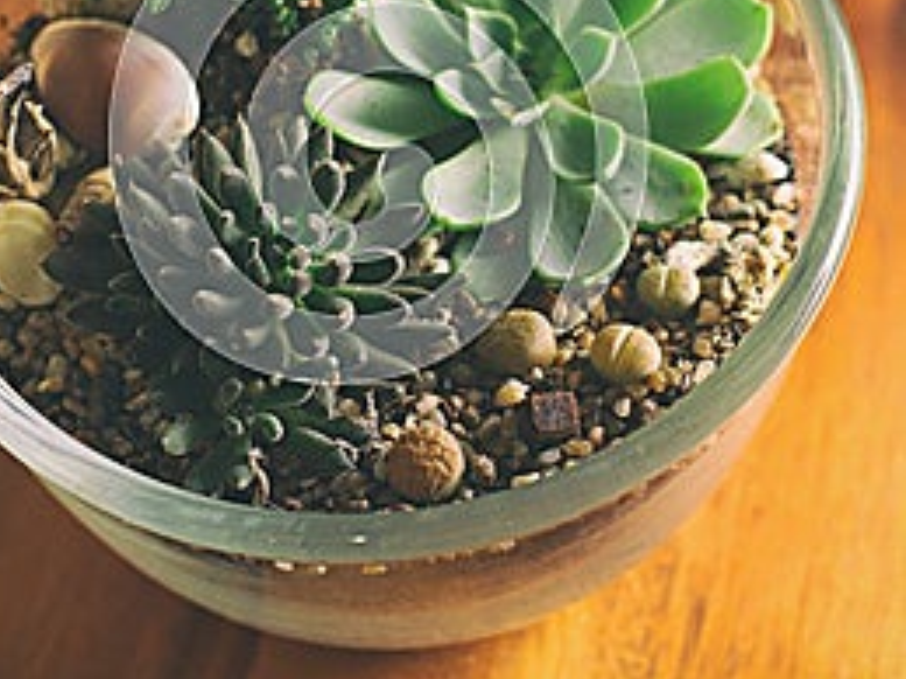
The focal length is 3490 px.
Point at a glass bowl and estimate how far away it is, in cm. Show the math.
Location: (453, 537)
Endpoints: (5, 446), (858, 82)
Size in pixels = √((858 - 5)² + (446 - 82)²) = 927 px
True size ≈ 16.7 cm
Depth = focal length × true size / size in pixels = 3490 × 16.7 / 927 = 62.9 cm
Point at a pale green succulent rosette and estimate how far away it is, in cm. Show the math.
Location: (557, 68)
Endpoints: (323, 71), (757, 78)
Size in pixels = √((757 - 323)² + (78 - 71)²) = 434 px
True size ≈ 8.0 cm
Depth = focal length × true size / size in pixels = 3490 × 8.0 / 434 = 64.3 cm
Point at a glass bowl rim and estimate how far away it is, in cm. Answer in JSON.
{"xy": [446, 519], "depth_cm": 59.0}
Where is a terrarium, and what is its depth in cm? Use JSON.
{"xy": [355, 138], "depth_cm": 62.9}
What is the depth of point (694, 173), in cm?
63.2
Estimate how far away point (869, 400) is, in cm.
69.6
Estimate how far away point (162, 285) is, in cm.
61.4
